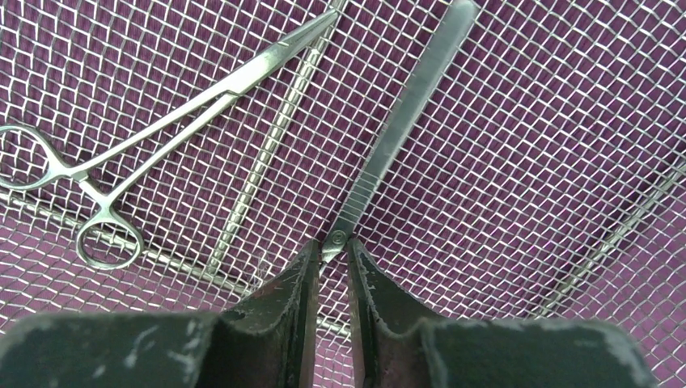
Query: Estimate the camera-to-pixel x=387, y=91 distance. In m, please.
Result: 0.128
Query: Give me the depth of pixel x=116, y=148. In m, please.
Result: 0.129
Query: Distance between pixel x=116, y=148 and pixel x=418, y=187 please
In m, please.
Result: 0.117
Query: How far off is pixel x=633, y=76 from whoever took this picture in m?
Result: 0.127
